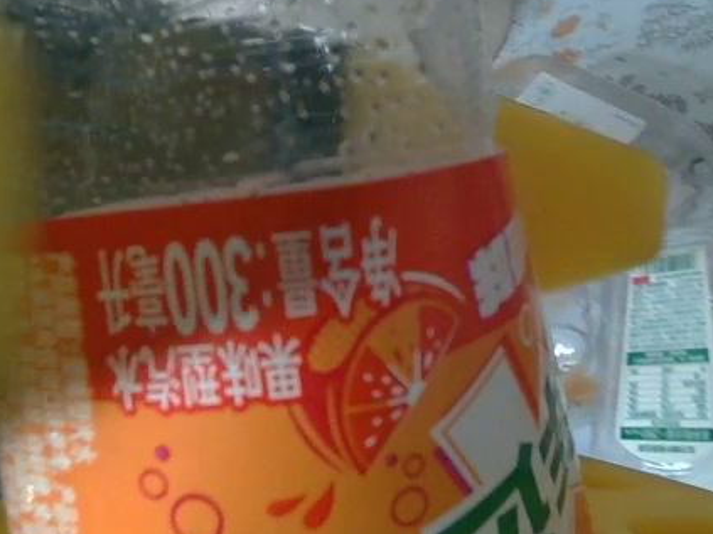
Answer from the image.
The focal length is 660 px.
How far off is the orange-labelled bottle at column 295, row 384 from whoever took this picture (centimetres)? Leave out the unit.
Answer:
4.7
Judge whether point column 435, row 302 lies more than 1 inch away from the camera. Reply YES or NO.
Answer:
YES
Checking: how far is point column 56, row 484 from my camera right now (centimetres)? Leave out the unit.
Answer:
4.9
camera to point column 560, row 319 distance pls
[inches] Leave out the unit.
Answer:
11.7
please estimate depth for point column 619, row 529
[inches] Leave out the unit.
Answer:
2.8
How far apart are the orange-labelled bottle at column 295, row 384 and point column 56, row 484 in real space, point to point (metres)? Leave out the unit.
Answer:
0.019
